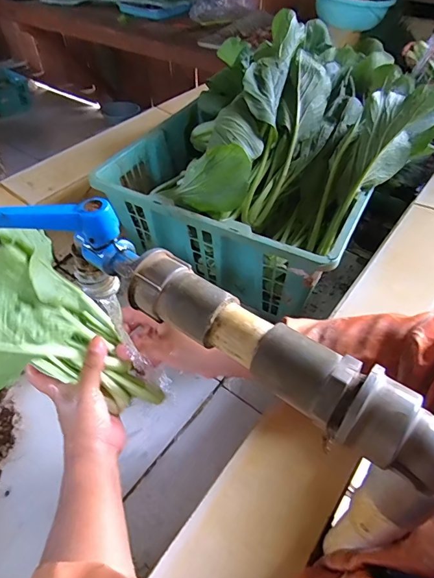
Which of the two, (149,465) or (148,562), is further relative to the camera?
(149,465)

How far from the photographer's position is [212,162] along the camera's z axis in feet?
1.805

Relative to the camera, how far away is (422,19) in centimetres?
137.4

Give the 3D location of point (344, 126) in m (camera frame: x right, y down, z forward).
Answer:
(0.215, -0.275, 0.639)

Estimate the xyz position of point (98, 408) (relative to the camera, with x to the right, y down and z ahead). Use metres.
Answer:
(-0.113, 0.113, 0.371)

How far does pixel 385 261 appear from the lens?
555 mm

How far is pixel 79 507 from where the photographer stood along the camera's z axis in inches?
12.35

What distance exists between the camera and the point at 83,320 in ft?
1.364

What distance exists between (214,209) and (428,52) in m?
0.943

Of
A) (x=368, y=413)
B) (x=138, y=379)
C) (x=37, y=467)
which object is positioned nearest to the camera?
(x=368, y=413)

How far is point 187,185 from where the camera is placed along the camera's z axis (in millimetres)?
581

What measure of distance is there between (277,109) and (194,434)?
1.669 feet

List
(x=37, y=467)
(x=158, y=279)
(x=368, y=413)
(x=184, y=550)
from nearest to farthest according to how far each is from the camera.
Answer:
(x=368, y=413) → (x=158, y=279) → (x=184, y=550) → (x=37, y=467)

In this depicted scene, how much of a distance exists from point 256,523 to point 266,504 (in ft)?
0.054

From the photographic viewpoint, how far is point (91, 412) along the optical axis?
0.364 meters

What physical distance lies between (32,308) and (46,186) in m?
0.405

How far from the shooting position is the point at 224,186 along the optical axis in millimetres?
540

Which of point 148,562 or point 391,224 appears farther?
point 391,224

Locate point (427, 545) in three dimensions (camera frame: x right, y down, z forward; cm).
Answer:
(10.7, 13.0, 20.3)

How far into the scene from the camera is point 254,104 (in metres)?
0.589

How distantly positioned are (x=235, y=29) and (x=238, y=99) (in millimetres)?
1197

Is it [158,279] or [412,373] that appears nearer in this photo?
[158,279]

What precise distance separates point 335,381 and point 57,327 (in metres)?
0.292
